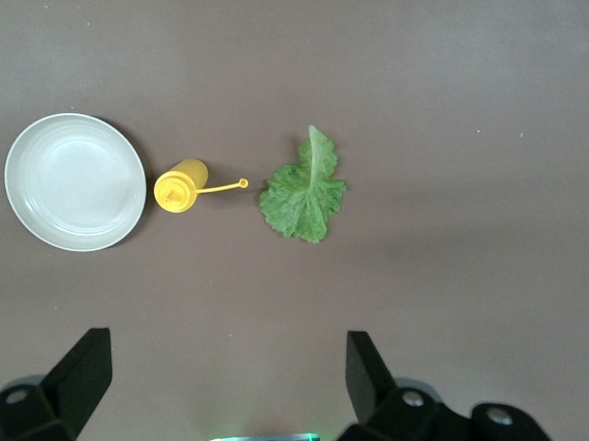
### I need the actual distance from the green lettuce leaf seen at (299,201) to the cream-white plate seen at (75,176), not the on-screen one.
Around 32.6 cm

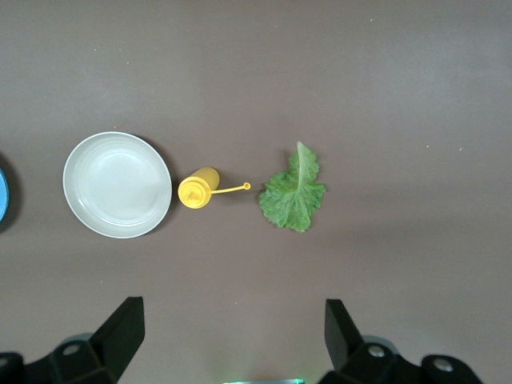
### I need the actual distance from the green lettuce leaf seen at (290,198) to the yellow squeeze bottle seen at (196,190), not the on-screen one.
Around 20.5 cm

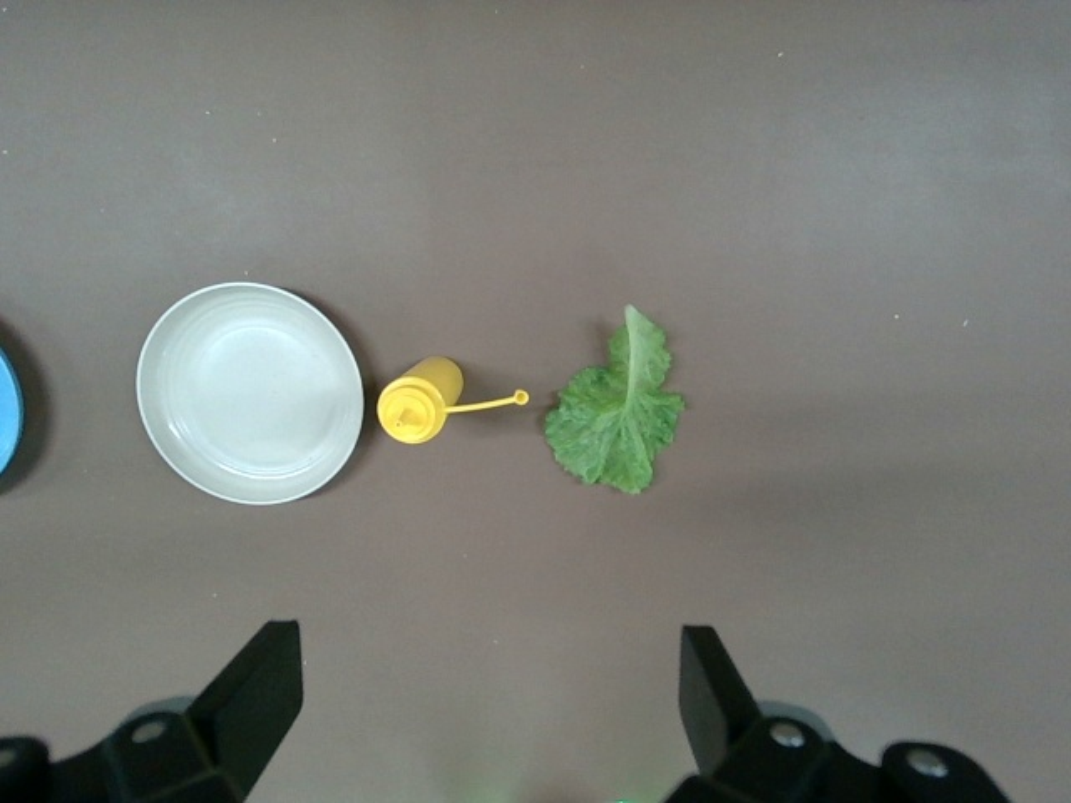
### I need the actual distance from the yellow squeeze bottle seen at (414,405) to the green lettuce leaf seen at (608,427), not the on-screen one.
Around 20.6 cm

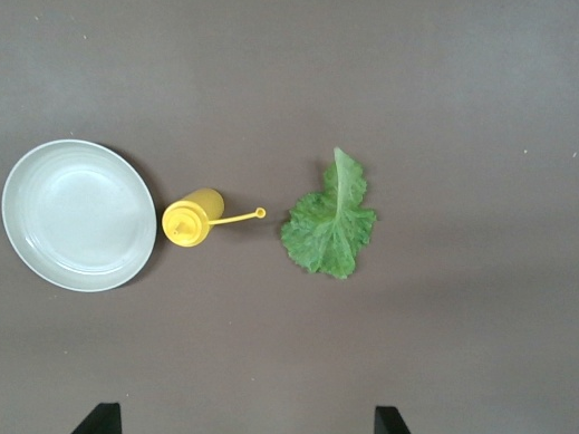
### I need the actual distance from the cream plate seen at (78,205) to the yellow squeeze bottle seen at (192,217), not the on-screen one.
Around 23.2 cm

